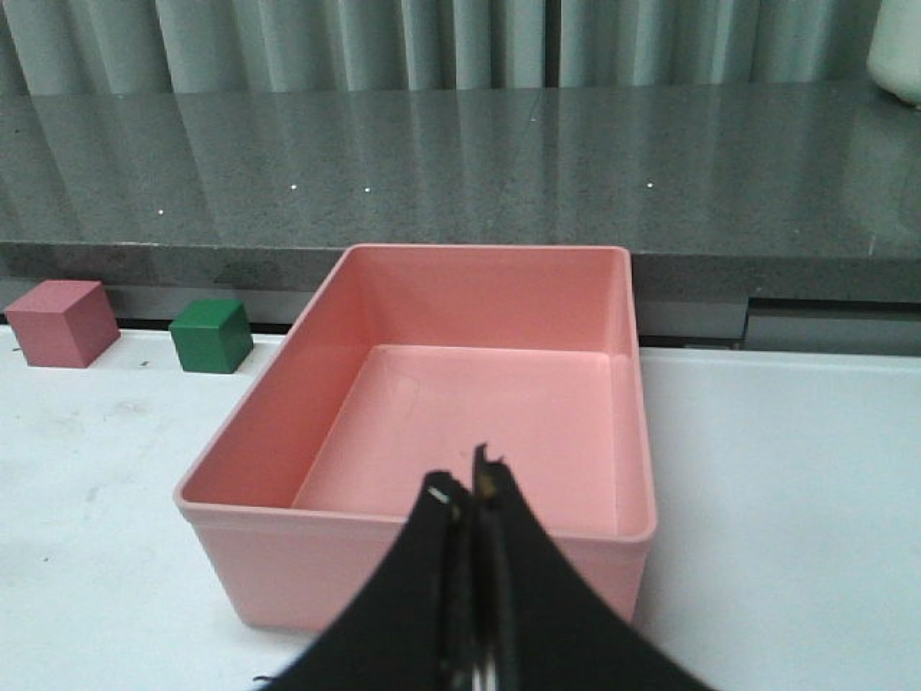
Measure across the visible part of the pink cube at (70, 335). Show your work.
True size ≈ 9.5 cm
Edges: (44, 281), (85, 366)
Size in pixels = √((85 - 44)² + (366 - 281)²) = 94 px
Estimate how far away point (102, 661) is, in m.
0.398
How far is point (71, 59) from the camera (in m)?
1.302
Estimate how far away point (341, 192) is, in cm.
77.2
